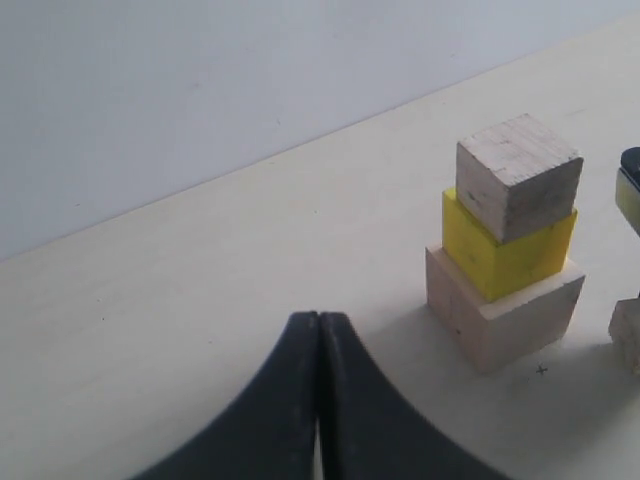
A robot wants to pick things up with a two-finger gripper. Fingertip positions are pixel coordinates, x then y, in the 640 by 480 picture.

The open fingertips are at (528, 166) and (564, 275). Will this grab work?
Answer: No

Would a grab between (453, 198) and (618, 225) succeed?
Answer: No

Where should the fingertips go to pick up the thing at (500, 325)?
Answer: [[441, 172], [595, 188]]

